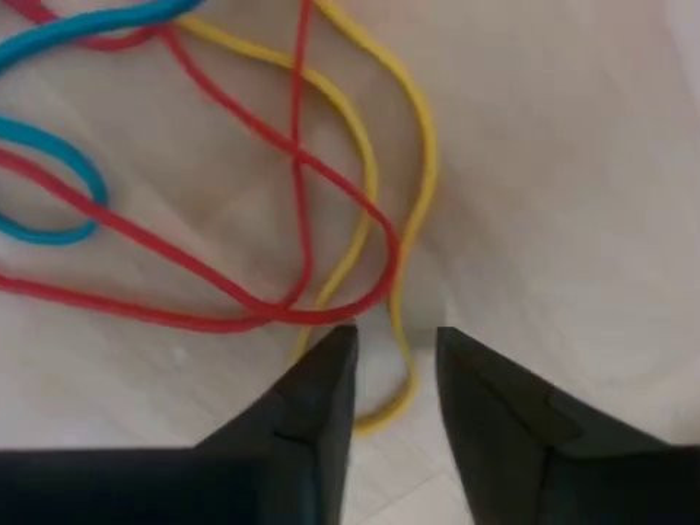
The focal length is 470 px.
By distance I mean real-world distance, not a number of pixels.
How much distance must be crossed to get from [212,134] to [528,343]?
0.071 meters

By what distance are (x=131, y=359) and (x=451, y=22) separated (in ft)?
0.250

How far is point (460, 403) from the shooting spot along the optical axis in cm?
8.5

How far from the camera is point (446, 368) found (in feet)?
0.297

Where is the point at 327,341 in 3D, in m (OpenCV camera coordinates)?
(-0.004, 0.015, 0.091)

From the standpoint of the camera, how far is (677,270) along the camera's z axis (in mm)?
95

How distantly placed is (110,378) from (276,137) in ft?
0.171

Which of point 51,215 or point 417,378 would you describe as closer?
point 51,215

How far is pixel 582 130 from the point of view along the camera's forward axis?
0.256 feet

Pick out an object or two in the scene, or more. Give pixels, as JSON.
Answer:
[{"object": "yellow band", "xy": [428, 177]}]

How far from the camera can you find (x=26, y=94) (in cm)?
6.7

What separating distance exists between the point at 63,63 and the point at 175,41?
0.016 meters

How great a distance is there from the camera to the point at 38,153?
7.1cm

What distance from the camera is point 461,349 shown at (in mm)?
90

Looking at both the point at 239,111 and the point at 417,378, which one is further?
the point at 417,378

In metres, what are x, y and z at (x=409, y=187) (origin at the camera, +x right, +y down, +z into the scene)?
(0.010, -0.013, 0.080)

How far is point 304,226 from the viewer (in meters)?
0.080
